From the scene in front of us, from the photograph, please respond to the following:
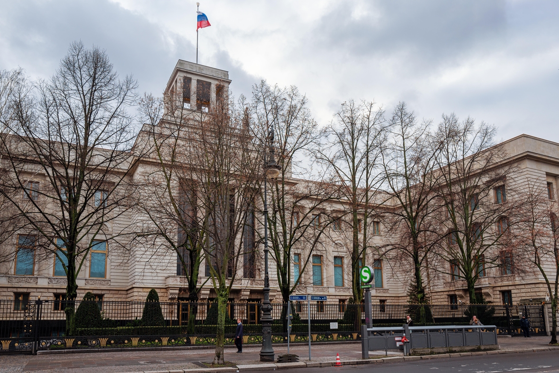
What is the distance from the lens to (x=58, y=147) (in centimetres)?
2414

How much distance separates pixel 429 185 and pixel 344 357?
76.2 feet

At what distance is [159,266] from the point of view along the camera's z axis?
38.8 m

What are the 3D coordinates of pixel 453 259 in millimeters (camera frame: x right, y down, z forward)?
(14584, 6088, 39281)

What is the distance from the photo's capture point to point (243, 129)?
67.3 feet

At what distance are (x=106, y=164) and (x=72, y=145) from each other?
12.2m

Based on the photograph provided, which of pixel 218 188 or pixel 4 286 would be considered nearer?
pixel 218 188

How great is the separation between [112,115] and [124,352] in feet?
38.5

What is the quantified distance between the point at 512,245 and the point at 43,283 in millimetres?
34886

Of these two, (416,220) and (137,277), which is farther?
(137,277)

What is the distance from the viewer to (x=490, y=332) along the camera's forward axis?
22.7 m

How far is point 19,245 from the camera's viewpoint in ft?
87.6

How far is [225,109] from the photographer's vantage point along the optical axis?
20.7m

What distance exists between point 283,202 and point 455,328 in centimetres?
1145

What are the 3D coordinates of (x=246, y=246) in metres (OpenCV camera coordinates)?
(-2.01, 3.59, 28.09)

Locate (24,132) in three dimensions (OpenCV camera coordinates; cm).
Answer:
(-1242, -263, 2277)

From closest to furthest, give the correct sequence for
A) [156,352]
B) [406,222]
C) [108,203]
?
[156,352]
[108,203]
[406,222]

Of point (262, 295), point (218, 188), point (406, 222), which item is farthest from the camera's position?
point (262, 295)

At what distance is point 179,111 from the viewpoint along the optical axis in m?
35.1

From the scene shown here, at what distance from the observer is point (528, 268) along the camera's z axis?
37500 millimetres

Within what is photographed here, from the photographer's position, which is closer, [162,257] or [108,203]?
[108,203]

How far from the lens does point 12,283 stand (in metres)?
36.4

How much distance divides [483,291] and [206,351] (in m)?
28.4
